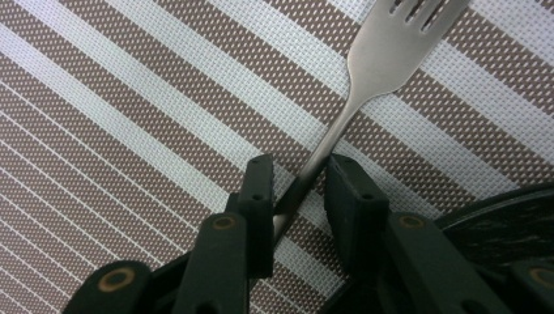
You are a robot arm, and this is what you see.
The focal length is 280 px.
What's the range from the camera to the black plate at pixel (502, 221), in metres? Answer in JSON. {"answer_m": 0.080}
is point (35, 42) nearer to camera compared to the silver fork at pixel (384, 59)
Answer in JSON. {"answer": false}
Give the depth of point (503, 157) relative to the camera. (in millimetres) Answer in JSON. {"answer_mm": 99}
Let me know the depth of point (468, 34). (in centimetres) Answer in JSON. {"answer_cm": 9.4}
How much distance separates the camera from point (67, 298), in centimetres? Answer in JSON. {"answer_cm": 14.6}
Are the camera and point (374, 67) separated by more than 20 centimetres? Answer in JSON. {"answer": false}
